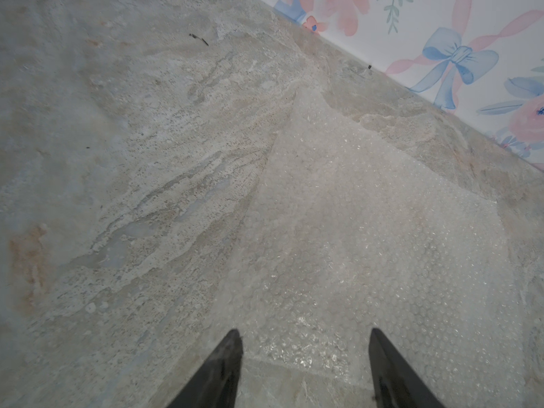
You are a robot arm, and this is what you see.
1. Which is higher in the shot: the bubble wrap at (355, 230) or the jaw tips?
The bubble wrap at (355, 230) is higher in the shot.
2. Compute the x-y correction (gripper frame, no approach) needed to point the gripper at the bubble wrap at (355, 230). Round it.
Move the gripper 0.06m right and 0.06m down.
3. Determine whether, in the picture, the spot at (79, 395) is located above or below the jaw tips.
The spot at (79, 395) appears below the jaw tips in the picture.
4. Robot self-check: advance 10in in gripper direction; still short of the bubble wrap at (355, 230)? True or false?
False.
